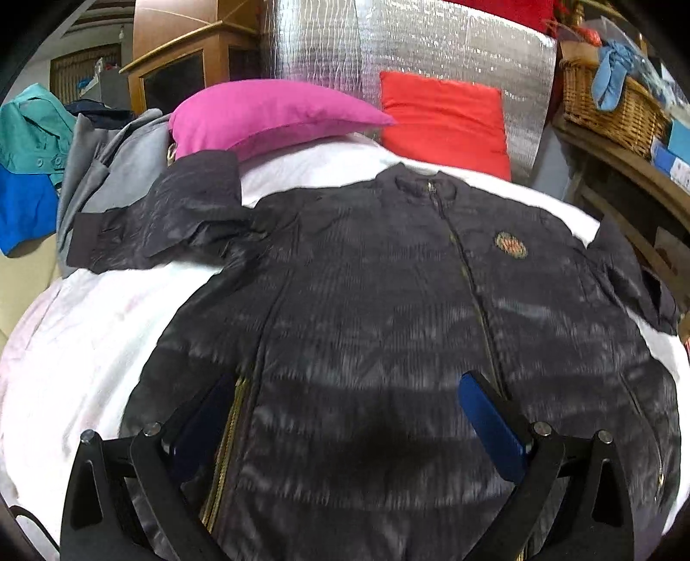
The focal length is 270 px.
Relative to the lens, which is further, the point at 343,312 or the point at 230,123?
the point at 230,123

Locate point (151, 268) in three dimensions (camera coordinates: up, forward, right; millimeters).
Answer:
(39, 296, -269)

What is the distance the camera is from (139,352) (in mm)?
209

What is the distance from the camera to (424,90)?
0.630 meters

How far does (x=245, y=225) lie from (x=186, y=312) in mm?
140

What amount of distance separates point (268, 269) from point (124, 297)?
222 millimetres

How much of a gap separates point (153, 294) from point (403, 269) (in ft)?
0.946

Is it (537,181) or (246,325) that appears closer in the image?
(246,325)

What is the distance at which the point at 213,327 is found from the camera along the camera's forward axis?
7.03 inches

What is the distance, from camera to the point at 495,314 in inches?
7.36

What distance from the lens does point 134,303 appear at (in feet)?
0.823

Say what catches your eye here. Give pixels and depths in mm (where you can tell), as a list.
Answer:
- white-covered bed [86,328]
- red cushion [444,121]: 623 mm
- magenta pillow [268,112]: 366 mm
- wicker basket [631,120]
- silver foil panel [431,48]
- black quilted jacket [388,311]: 193 mm

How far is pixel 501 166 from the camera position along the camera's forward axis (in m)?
0.640

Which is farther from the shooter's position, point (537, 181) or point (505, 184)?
point (537, 181)

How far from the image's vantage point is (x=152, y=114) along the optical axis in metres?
0.430

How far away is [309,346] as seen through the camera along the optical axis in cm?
17.3

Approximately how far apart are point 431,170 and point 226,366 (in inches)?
21.80

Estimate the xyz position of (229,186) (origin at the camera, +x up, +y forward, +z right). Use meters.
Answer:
(0.140, 0.294, -0.147)
